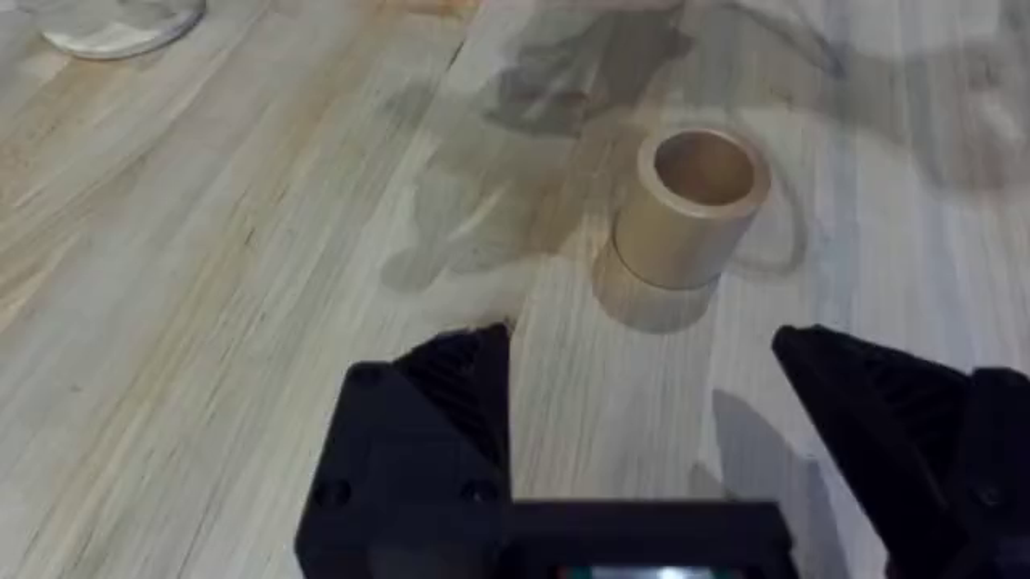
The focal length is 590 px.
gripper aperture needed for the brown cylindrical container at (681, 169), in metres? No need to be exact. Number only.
0.05

